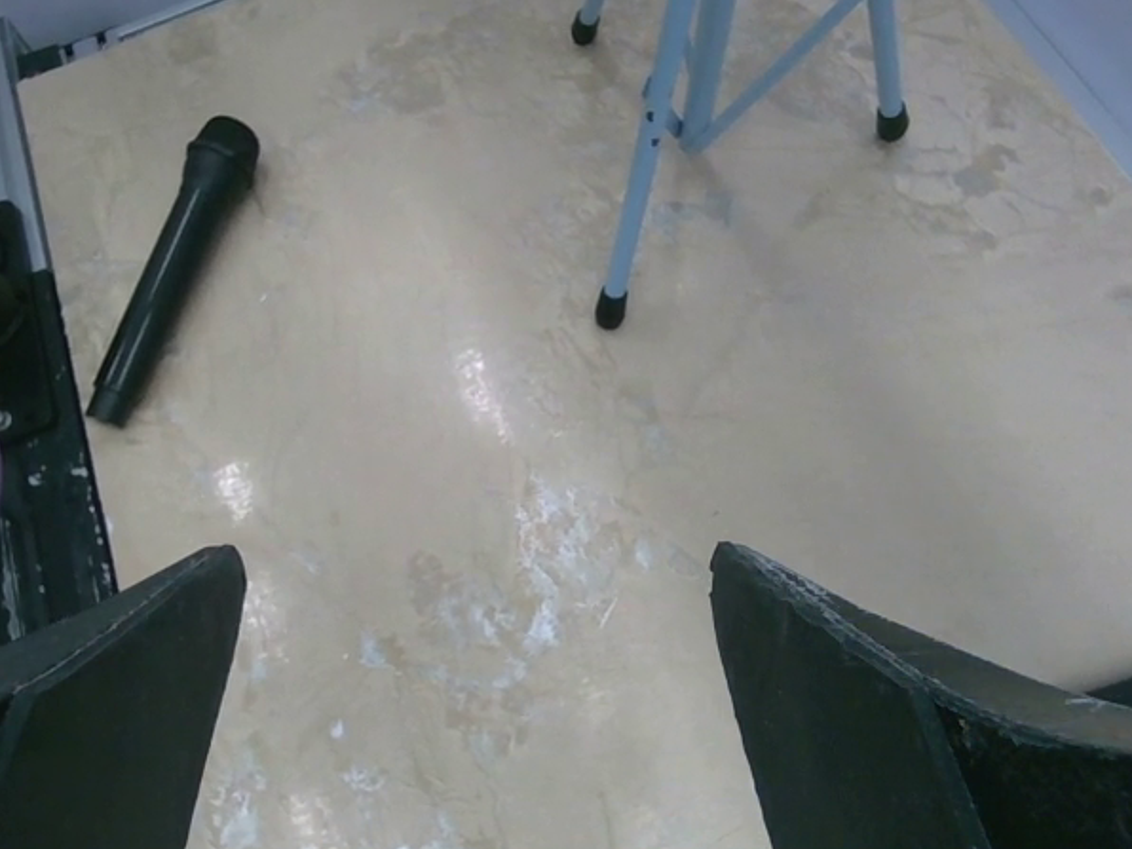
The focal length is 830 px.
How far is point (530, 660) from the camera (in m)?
0.474
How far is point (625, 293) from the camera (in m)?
0.514
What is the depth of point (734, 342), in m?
0.524
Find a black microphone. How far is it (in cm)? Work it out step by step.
Position in the image: (219, 156)
Endpoints: (116, 425), (237, 121)
Size in the image = √((237 − 116)² + (425 − 121)²) = 327 px
True size ≈ 22.8 cm
Depth = focal length × true size ÷ size in the image = 830 × 22.8 ÷ 327 = 57.9 cm
